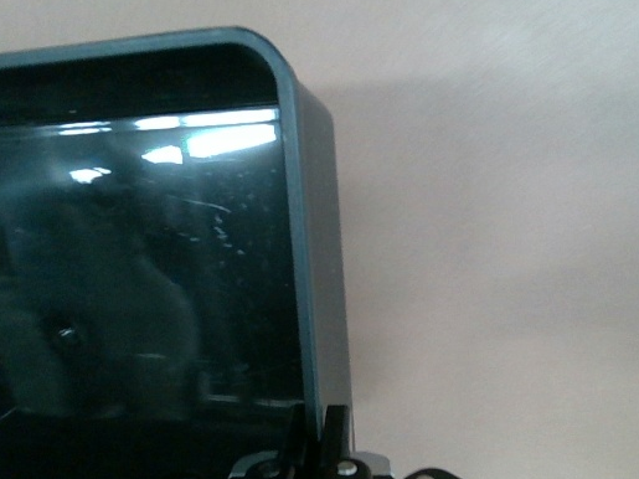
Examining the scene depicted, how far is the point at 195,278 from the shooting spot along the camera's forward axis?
236mm

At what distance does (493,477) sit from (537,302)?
0.115 metres

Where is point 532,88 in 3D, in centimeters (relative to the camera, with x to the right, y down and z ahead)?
(10.1, -7.2, 22.3)

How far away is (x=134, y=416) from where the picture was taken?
265 millimetres

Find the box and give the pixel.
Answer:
(307, 242)

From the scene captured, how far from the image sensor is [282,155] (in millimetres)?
207

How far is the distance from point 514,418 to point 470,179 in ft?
0.468

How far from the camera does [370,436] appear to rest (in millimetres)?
277

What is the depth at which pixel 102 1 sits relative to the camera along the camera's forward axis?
232 millimetres

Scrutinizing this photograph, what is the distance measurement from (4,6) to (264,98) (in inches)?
5.73

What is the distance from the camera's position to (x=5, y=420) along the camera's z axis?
10.79 inches

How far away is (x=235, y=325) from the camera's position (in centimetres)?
23.8

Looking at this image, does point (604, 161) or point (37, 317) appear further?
point (37, 317)

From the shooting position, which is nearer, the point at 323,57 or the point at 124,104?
the point at 124,104

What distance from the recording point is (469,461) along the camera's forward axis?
0.908ft

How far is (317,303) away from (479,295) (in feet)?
0.503

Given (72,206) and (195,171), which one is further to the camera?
(72,206)

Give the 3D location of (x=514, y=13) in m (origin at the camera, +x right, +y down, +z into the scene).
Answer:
(0.089, -0.104, 0.216)
